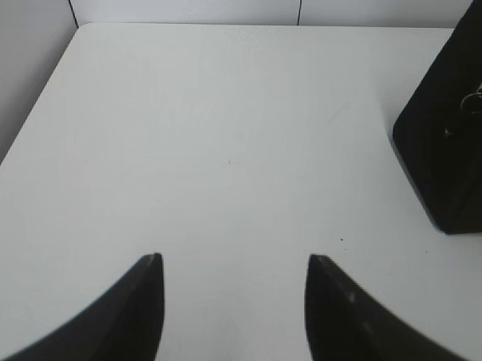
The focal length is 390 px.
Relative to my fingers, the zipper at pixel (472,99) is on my right.
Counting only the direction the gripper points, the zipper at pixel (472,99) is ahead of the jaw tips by 26.4 cm.
